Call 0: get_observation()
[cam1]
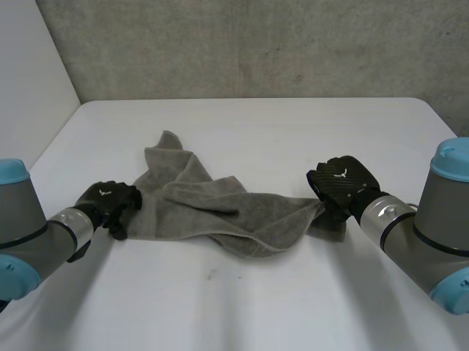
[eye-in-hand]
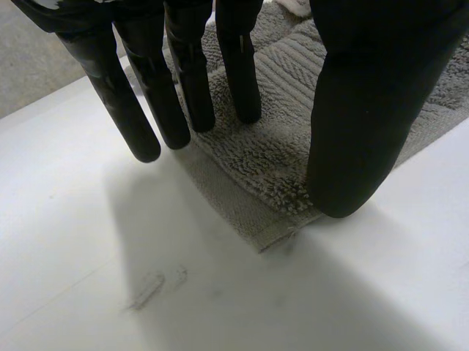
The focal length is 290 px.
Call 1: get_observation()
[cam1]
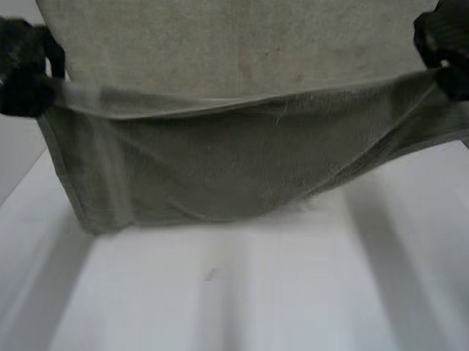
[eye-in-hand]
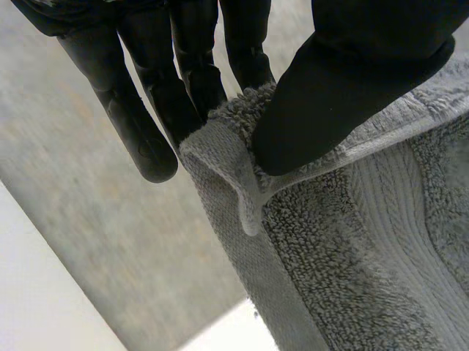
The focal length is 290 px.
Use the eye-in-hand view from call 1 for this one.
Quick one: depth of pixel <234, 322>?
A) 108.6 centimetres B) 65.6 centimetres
B
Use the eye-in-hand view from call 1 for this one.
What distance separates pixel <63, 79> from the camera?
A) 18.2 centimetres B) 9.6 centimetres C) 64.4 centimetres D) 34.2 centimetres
C
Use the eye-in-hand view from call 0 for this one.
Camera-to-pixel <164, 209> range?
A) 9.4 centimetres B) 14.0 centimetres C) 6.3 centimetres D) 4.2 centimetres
B
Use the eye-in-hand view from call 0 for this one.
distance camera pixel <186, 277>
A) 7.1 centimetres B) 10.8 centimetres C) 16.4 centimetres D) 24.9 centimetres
B
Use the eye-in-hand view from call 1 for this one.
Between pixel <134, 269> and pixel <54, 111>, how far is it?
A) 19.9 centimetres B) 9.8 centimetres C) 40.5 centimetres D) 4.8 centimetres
C
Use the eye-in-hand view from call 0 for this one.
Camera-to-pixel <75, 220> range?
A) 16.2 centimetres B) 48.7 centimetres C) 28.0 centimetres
A
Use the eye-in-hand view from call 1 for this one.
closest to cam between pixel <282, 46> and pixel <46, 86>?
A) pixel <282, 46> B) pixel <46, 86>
B
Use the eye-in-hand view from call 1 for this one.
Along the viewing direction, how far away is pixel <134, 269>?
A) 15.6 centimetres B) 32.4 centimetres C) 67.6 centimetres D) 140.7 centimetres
C
